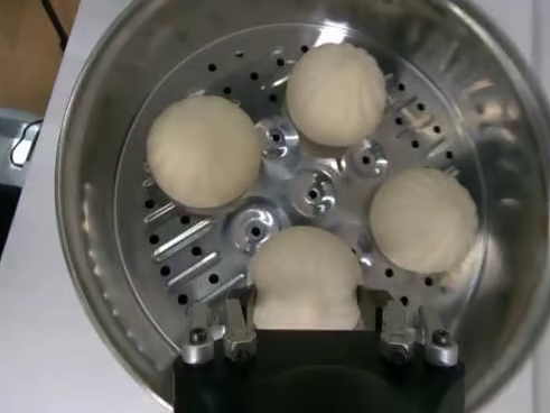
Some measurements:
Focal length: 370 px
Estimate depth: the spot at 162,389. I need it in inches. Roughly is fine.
8 inches
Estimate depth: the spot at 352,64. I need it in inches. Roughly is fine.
10 inches
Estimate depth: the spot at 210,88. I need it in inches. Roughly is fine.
11 inches
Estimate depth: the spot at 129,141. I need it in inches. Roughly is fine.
10 inches
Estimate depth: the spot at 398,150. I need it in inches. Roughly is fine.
11 inches
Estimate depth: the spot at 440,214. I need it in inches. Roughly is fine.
9 inches
